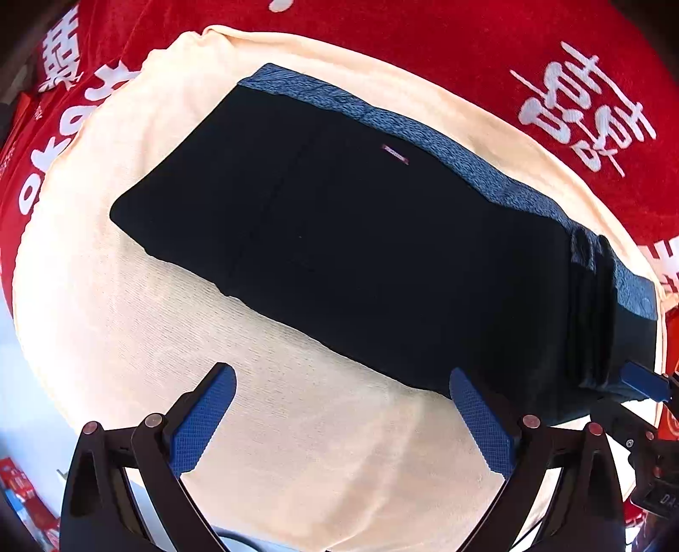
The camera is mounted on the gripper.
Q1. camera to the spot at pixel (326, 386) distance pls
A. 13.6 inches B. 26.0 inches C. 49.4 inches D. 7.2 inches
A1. D

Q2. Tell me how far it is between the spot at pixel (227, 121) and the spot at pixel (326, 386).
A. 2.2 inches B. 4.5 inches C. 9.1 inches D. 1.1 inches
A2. C

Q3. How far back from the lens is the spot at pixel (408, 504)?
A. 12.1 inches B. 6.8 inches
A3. B

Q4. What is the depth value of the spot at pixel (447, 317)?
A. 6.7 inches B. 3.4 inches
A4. A

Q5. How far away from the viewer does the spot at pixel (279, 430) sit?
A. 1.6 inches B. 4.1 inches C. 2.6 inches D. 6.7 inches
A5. D

